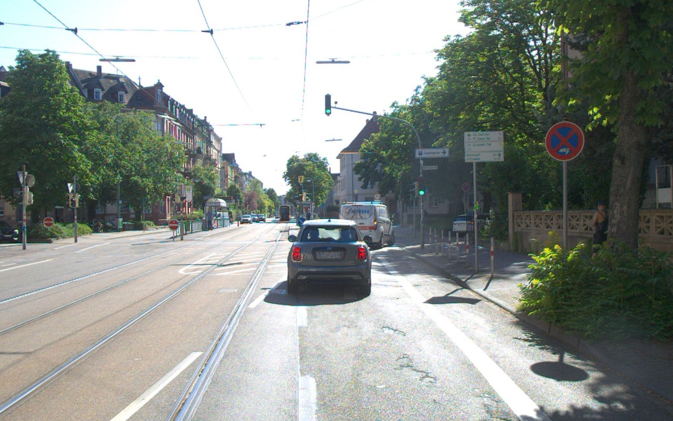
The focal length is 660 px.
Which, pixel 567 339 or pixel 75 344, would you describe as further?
pixel 567 339

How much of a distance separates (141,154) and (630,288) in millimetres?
63617

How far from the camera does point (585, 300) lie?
8606mm

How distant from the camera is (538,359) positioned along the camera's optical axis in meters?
7.16

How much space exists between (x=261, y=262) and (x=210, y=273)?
11.3ft

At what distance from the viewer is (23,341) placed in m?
8.10

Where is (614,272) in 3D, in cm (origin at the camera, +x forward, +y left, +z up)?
(902, -381, -81)

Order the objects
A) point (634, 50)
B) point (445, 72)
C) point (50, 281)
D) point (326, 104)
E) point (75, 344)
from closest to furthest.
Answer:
point (75, 344) < point (634, 50) < point (50, 281) < point (326, 104) < point (445, 72)

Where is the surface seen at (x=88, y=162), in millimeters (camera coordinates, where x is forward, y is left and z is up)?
(49763, 18673, 3470)

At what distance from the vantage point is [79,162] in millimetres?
48546

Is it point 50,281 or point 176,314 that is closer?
point 176,314

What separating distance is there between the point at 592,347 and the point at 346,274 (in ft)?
18.0

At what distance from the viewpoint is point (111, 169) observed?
58.5m

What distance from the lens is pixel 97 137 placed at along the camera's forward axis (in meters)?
55.0

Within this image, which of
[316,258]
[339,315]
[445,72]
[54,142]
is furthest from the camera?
[54,142]

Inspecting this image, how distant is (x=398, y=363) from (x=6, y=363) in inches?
159

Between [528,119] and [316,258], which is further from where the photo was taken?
[528,119]

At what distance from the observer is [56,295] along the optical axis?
12.7 meters

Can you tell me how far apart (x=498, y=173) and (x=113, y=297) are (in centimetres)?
1598

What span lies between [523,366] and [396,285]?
779cm

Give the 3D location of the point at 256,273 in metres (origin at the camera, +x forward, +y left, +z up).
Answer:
(16.56, 2.00, -1.49)

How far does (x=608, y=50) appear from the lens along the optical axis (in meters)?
9.03

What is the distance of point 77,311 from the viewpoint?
10.4 m
